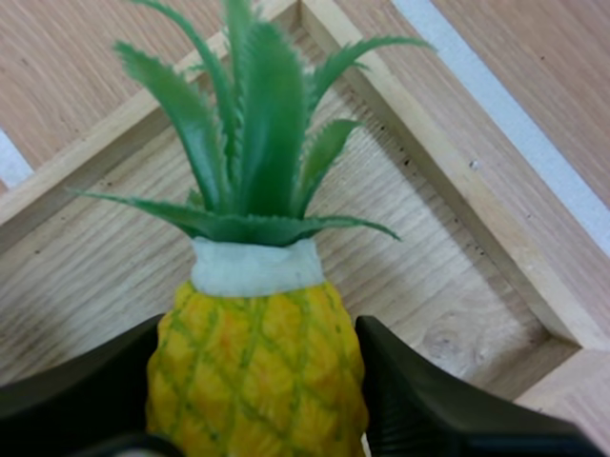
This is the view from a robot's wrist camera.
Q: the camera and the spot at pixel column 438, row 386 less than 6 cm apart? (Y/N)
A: N.
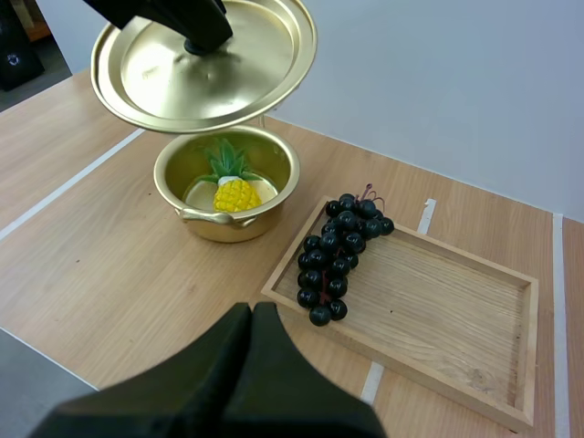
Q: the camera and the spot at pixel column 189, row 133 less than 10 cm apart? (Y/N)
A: N.
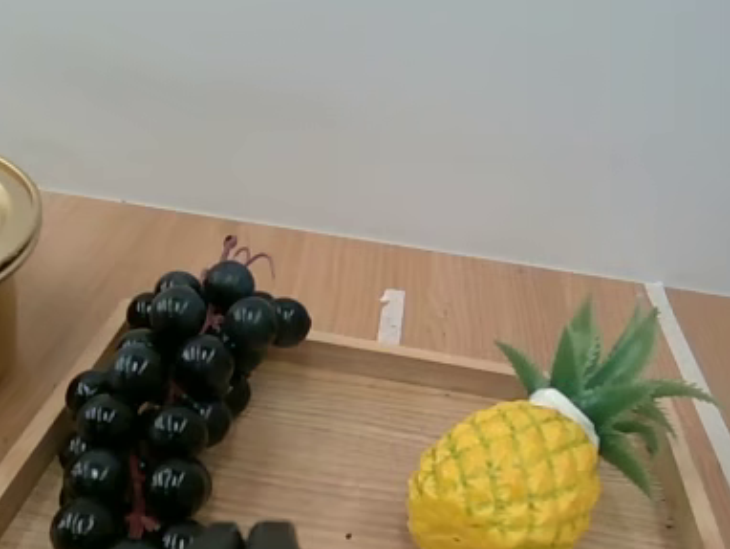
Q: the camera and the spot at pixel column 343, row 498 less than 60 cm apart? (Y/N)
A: Y.
